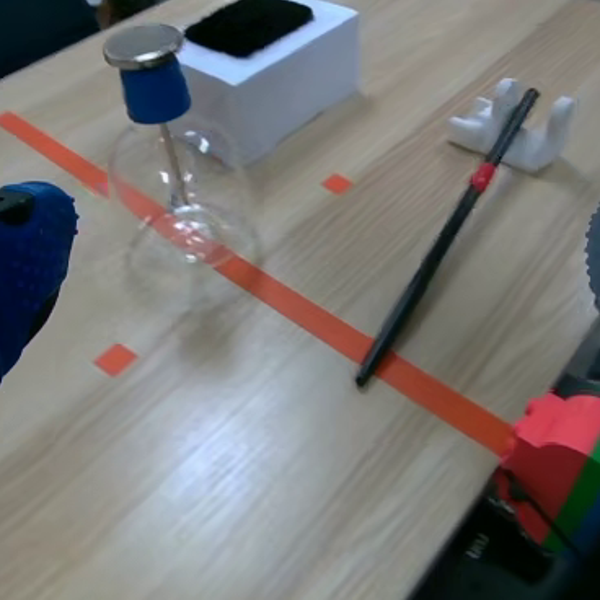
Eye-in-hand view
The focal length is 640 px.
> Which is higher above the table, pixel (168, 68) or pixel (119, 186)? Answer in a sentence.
Pixel (168, 68) is higher.
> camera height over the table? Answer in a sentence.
It's 0.320 m up.
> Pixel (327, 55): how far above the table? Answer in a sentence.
It's 0.054 m up.
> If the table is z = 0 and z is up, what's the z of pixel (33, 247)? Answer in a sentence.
Its height is 0.250 m.
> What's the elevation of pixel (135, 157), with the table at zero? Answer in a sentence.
Its height is 0.084 m.
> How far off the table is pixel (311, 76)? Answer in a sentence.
Its height is 0.044 m.
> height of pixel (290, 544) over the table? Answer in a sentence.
Its height is 0.000 m.
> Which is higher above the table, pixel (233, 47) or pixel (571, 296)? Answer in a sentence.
Pixel (233, 47) is higher.
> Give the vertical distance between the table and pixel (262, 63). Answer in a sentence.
Its height is 0.076 m.
